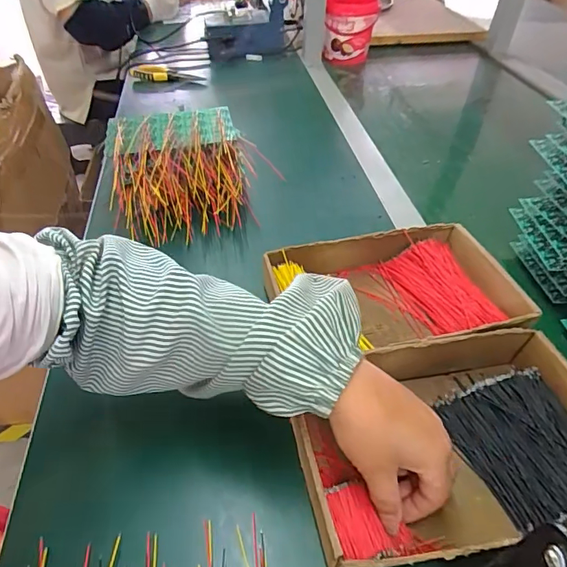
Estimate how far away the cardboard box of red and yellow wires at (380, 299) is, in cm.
45.8
